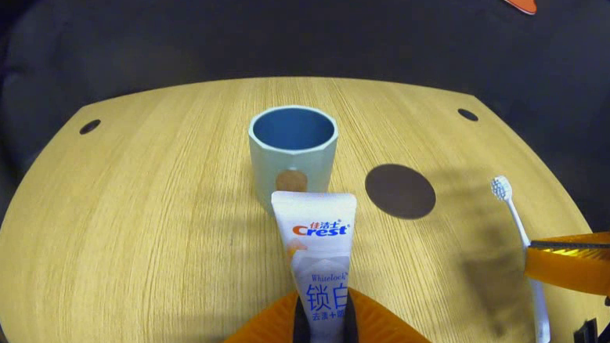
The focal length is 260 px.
What's the camera depth reading for point (318, 341)? A rough figure will do.
=> around 10 cm
the desktop near (152, 236) or point (146, 40) nearer to camera
=> the desktop near (152, 236)
depth check: point (145, 333) beyond point (320, 16)?
=> no
What is the direct line distance between point (320, 16) and the desktop near (152, 236)? A rough figure will do.
=> around 51 cm
